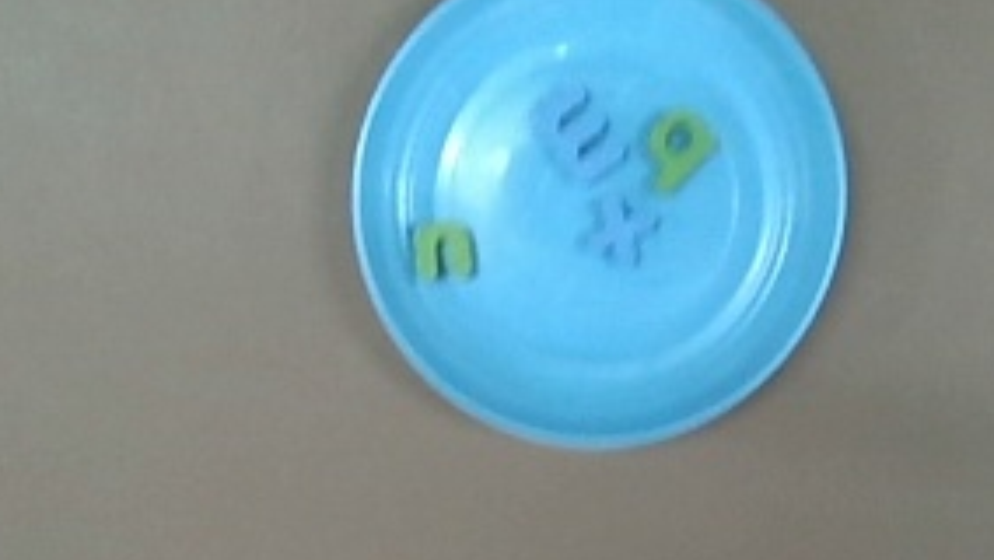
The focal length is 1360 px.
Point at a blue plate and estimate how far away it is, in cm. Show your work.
Position in the image: (600, 155)
Opposite edges: (355, 196), (848, 196)
Size in the image = 848 - 355 = 493 px
True size ≈ 20.0 cm
Distance from the camera = focal length * true size / size in the image = 1360 * 20.0 / 493 = 55.2 cm
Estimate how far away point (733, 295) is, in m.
0.572
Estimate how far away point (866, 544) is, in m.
0.599
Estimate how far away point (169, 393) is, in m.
0.593
